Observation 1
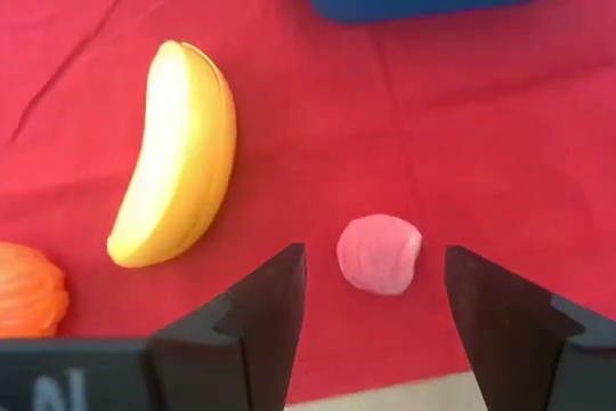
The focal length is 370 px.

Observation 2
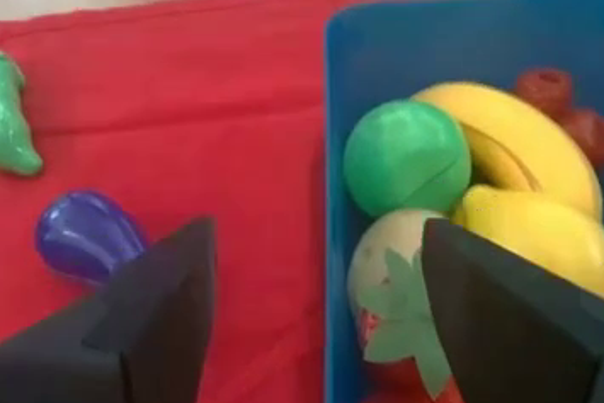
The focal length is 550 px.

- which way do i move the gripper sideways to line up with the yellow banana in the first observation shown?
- Left
